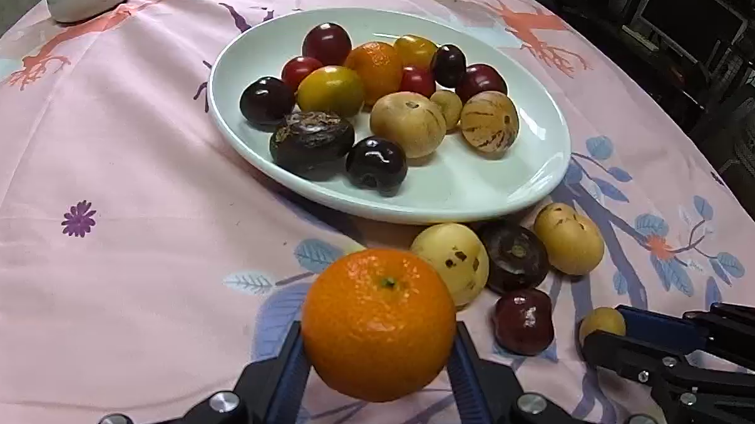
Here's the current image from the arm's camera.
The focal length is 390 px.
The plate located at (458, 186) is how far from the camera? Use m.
It's about 0.232 m away.

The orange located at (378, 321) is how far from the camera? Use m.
It's about 0.103 m away.

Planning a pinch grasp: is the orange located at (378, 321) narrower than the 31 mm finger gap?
no

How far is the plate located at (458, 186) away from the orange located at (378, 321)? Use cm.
14.9 cm or so.

